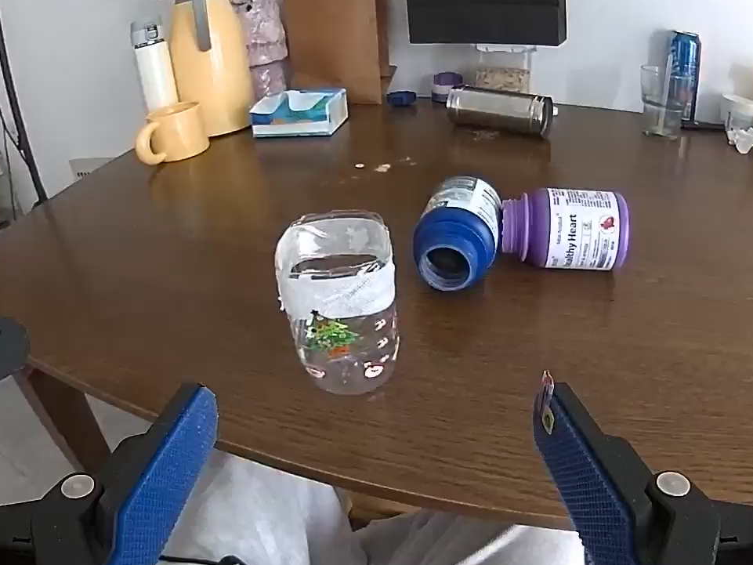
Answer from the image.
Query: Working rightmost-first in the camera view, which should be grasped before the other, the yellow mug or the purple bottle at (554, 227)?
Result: the purple bottle
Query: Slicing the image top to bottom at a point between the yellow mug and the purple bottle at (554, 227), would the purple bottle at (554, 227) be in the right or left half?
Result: right
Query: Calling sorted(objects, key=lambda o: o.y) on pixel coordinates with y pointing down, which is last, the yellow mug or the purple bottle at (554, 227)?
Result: the purple bottle
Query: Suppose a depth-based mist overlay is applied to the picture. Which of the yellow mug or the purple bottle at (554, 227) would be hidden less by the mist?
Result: the purple bottle
